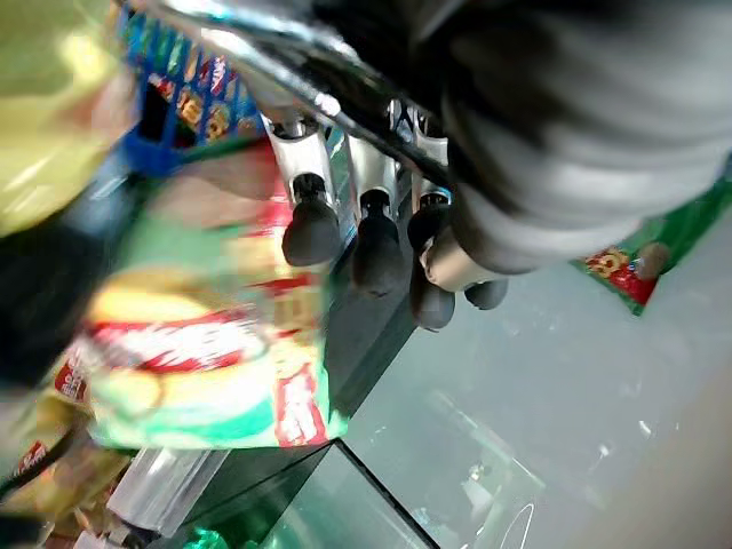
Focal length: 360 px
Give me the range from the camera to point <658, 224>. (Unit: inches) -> Approx. 16.8 in
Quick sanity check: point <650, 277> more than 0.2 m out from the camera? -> Yes
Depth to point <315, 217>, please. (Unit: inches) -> Approx. 4.8 in
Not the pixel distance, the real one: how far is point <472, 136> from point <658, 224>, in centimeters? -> Approx. 49.1 cm
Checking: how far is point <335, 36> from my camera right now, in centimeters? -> Approx. 6.7 cm
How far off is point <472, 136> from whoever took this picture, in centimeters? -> Approx. 5.8 cm
